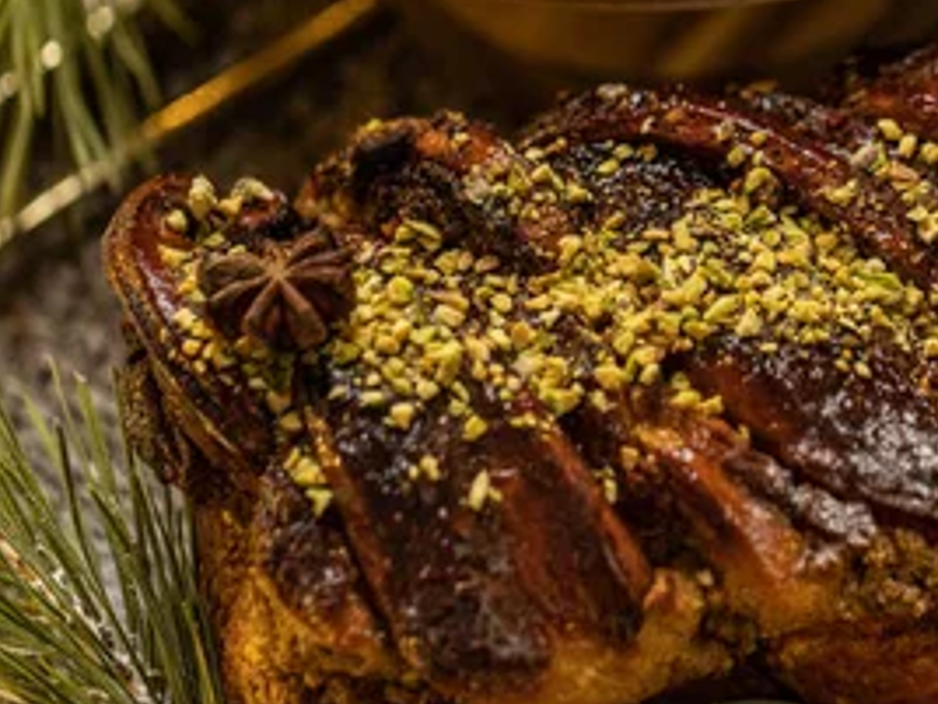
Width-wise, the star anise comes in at 0.027 m.
